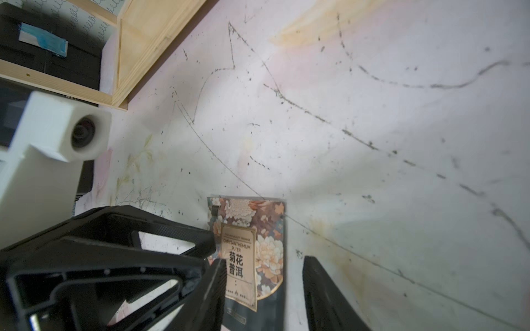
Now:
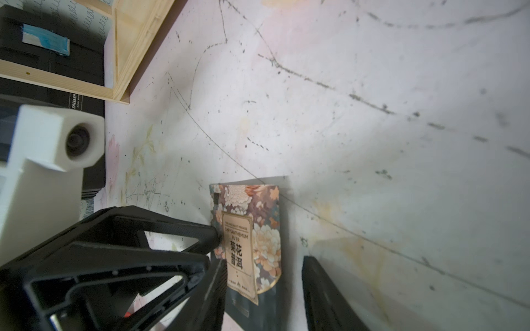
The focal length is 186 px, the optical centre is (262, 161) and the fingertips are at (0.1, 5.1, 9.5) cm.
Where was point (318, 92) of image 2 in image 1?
[316, 124]
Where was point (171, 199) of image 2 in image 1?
[168, 208]
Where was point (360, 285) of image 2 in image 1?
[347, 292]
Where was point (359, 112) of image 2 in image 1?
[350, 145]
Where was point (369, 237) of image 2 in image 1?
[355, 251]
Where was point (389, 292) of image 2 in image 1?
[372, 299]
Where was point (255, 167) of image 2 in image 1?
[256, 184]
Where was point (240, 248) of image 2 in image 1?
[242, 258]
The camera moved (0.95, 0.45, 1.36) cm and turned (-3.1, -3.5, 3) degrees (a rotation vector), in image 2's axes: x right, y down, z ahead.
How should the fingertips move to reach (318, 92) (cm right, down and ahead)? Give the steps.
Same point in image 1: (316, 124)
Lens distortion: small, but non-square pixels can throw off triangulation
Depth by eye ≈ 9.9 cm
Right of the camera ≈ 3.0 cm
Down from the camera ≈ -3.4 cm
From the fingertips = (right, down, depth) - fingertips = (3.0, -3.4, 9.9) - (0.1, 5.1, 9.5) = (2.9, -8.5, 0.4) cm
If I closed now, would that point be between the fingertips? no
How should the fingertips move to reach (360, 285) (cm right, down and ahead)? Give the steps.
Same point in image 1: (347, 292)
Lens distortion: small
Without the rotation = (347, 292) rotated by (3.1, 3.5, -3) degrees = (364, 276)
Parallax in y = 276 - 285 = -9 px, too small to triangulate
Depth by eye ≈ 8.3 cm
Right of the camera ≈ 4.4 cm
Down from the camera ≈ 5.1 cm
From the fingertips = (right, down, depth) - fingertips = (4.4, 5.1, 8.3) - (0.1, 5.1, 9.5) = (4.3, 0.0, -1.2) cm
If I closed now, would that point be between the fingertips? maybe
